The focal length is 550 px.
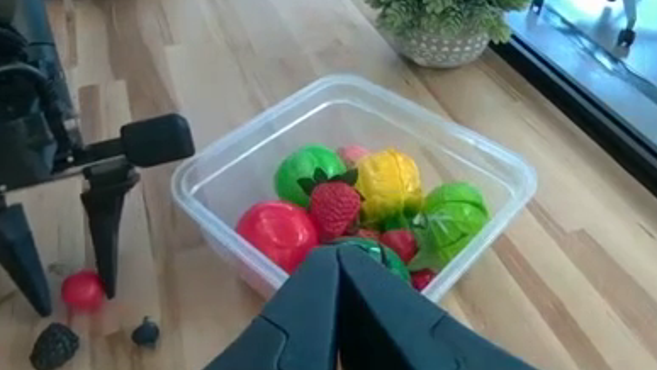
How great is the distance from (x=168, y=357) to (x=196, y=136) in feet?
0.669

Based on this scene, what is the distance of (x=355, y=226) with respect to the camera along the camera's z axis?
1.181 feet

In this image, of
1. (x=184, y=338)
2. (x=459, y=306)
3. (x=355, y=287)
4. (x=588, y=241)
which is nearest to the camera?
(x=355, y=287)

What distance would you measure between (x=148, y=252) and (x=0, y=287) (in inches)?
3.81

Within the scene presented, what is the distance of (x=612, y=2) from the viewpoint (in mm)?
2771

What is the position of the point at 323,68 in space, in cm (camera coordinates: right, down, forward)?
(-0.6, -11.4, 54.2)

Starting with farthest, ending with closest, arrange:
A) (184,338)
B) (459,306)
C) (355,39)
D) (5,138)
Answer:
(355,39) > (459,306) > (184,338) > (5,138)

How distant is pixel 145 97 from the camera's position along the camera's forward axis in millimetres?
499

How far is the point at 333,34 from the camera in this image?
0.589 m

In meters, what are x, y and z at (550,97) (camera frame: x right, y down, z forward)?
(0.198, -0.079, 0.512)

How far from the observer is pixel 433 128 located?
40.1 cm

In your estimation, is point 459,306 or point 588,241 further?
point 588,241

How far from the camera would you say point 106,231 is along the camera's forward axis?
327 mm

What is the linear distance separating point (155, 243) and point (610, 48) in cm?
255.5

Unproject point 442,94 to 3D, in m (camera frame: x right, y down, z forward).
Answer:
(0.103, -0.083, 0.515)

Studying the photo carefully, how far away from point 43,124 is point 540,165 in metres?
0.359

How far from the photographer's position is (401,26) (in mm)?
491

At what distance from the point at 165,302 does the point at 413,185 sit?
17.5 cm

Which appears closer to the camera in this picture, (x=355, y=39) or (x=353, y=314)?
(x=353, y=314)

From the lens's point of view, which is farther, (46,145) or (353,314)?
(46,145)

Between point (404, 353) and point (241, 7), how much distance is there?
0.617 metres

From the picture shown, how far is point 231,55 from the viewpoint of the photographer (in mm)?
556

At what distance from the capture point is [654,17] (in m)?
2.679
